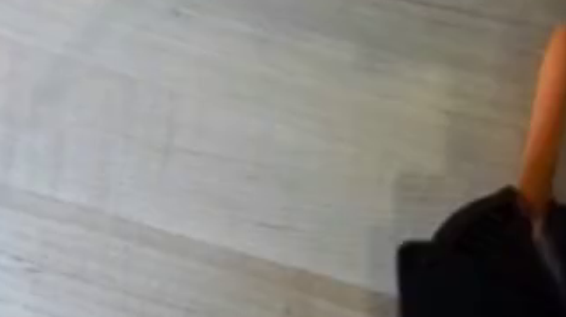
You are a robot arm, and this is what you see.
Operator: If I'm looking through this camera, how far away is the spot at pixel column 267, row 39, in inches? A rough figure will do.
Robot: It's 9 inches away.
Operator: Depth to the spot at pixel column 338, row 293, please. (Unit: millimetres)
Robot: Depth: 225 millimetres.
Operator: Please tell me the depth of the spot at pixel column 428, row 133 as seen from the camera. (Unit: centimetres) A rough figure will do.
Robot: About 22 centimetres.
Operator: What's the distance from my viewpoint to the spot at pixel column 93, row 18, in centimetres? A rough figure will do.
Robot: The camera is 23 centimetres from the spot at pixel column 93, row 18.
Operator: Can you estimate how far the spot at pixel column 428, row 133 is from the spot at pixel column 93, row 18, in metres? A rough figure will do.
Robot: Somewhere around 0.12 metres.
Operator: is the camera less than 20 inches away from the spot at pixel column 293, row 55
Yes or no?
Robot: Yes.
